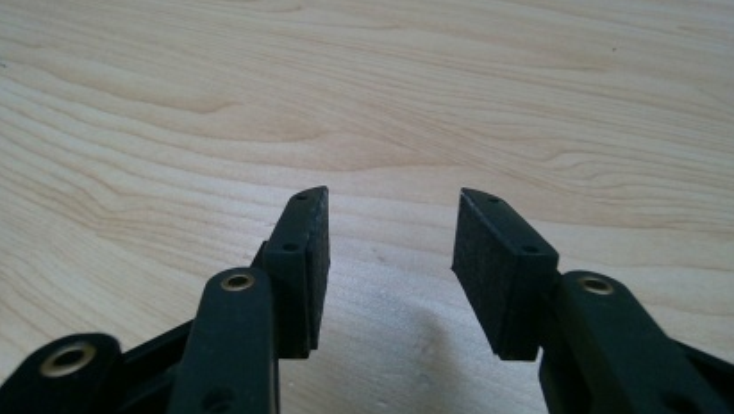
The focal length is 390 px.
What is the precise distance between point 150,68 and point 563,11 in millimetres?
247

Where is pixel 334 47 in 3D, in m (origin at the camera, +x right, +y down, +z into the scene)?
(-0.018, -0.089, 0.216)

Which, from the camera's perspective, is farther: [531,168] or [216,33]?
[216,33]

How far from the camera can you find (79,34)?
225 millimetres

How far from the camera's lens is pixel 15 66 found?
20.6 cm

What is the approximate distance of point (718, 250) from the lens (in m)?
0.140

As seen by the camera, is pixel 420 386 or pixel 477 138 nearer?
pixel 420 386

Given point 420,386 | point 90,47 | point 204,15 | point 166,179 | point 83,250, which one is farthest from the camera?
point 204,15

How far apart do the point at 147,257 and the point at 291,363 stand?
6.6cm

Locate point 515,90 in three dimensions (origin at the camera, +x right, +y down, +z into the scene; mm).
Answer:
(74, -59, 195)

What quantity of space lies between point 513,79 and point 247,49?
0.145 m

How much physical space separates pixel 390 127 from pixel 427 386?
0.359 ft

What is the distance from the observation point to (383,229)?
0.469ft

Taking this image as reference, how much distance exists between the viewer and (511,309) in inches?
2.93

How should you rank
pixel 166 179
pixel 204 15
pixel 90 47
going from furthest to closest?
pixel 204 15 → pixel 90 47 → pixel 166 179

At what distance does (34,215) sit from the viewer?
0.147 meters

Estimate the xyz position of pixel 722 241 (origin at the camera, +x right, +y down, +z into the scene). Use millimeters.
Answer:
(129, 13, 142)

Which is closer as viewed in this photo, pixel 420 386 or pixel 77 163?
pixel 420 386

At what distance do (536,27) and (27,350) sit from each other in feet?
0.916

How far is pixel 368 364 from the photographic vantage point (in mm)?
114

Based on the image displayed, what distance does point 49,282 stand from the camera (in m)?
0.130

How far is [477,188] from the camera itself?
15.5 centimetres

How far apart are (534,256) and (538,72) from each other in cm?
16.6
